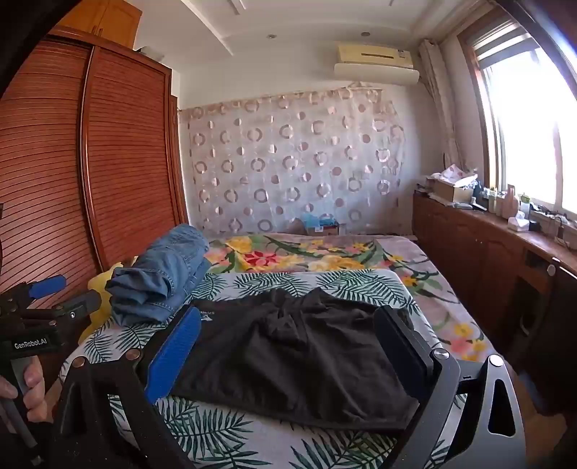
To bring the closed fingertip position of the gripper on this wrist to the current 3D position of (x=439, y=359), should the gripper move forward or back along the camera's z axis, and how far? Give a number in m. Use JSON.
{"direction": "back", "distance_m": 0.069}

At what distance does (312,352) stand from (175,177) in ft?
4.850

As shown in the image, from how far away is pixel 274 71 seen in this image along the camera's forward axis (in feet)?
5.869

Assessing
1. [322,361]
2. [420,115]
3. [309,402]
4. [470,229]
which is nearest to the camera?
[309,402]

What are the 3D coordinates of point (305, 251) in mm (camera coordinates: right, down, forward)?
(118, 21, 1327)

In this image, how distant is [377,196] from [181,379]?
2.159 m

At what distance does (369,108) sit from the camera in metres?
1.760

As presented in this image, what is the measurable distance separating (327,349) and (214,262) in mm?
999

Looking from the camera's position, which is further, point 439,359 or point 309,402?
point 309,402

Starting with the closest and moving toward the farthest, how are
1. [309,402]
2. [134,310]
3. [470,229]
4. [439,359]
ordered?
[439,359] → [309,402] → [134,310] → [470,229]

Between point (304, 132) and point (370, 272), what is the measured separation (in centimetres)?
188.5

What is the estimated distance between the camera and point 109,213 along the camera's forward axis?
807 mm

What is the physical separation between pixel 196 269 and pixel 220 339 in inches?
10.56

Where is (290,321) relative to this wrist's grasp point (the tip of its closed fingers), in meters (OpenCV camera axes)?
(0.006, 0.066, 0.176)

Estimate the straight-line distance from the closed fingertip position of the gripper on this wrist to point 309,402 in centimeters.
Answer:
12.7

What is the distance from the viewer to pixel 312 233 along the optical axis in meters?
2.001

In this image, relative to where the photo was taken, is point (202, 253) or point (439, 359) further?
point (202, 253)

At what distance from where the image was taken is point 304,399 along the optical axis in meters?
0.185

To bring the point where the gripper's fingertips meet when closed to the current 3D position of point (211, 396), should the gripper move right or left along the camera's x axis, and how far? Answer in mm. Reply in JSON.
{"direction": "left", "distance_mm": 81}

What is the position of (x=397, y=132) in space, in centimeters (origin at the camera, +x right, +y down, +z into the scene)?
(110.3, -113.5, 178.9)

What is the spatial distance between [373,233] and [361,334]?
201.0 centimetres

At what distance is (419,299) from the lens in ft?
2.443

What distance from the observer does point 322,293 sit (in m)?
0.381

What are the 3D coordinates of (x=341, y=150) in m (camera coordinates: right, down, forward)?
(0.531, -0.933, 1.938)

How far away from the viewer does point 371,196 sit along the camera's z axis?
2013mm

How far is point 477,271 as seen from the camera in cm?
103.1

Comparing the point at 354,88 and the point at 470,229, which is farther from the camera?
the point at 354,88
